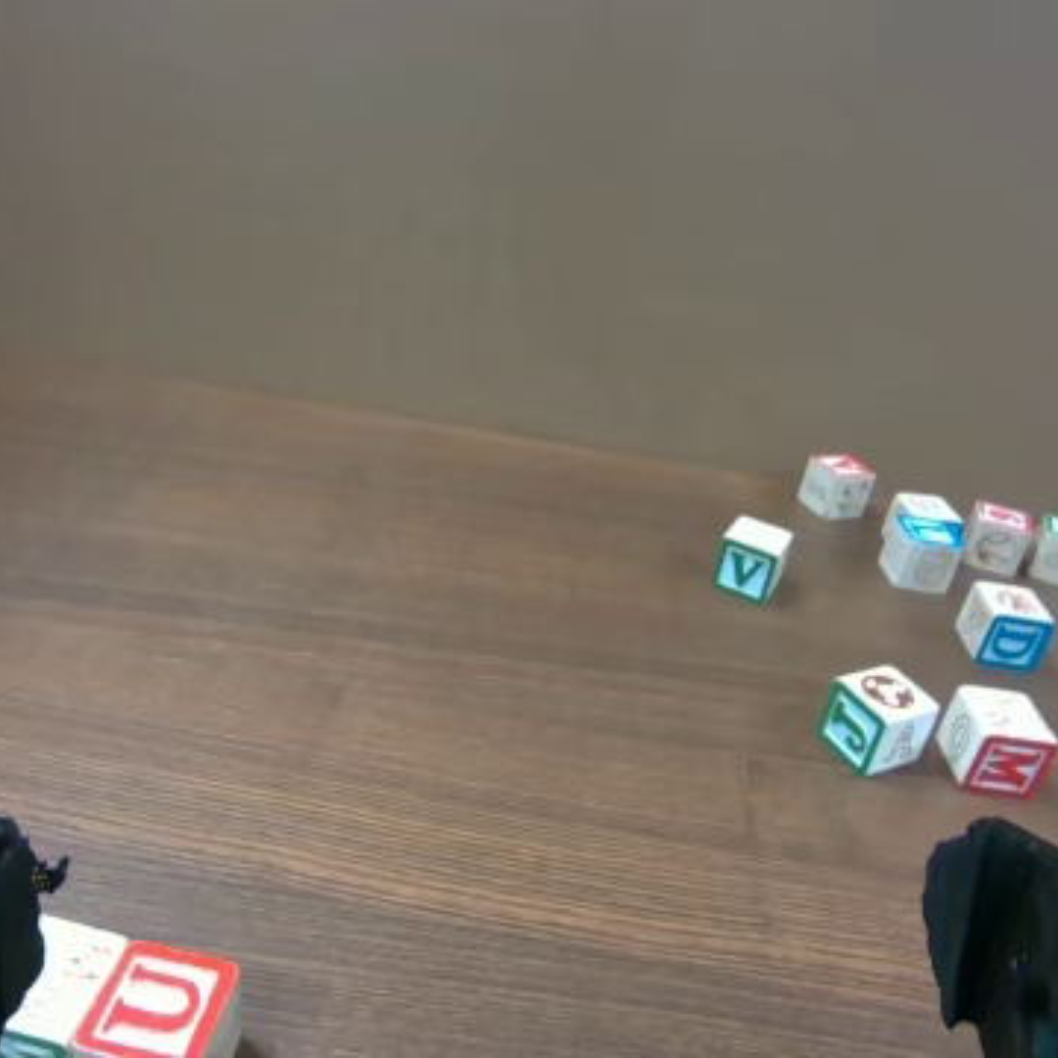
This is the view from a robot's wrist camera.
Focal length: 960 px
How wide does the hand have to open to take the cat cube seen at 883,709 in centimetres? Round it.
About 5 cm
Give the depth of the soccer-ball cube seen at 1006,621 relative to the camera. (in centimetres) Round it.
About 45 cm
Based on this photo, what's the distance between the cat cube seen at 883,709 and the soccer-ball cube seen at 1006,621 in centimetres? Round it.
About 13 cm
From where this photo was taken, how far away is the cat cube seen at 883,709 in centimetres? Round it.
About 37 cm
